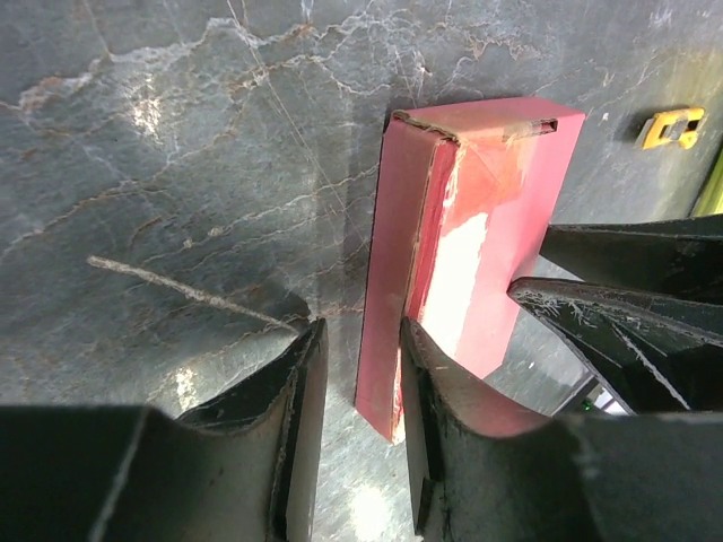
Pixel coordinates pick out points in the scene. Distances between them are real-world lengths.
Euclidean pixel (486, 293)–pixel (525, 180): 1.8 in
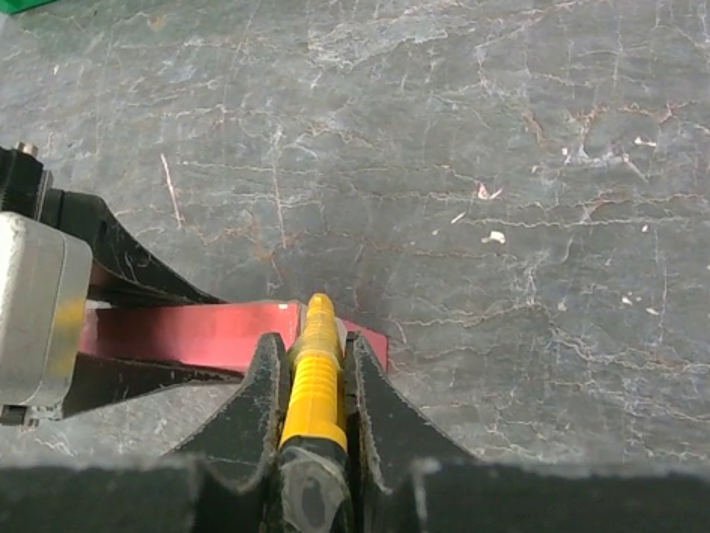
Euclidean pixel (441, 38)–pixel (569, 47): 2.9 in
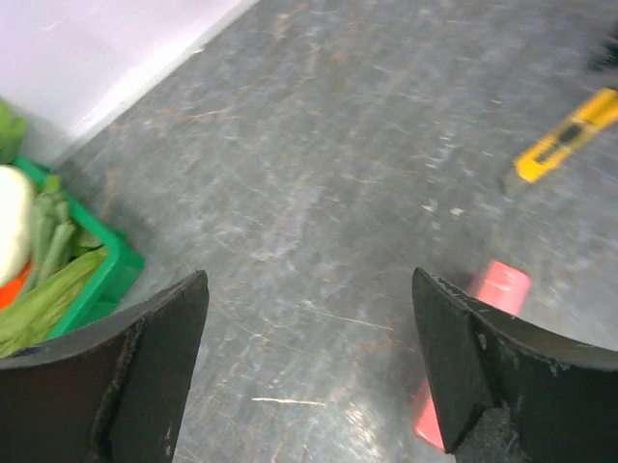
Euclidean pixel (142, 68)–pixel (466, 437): 19.9 in
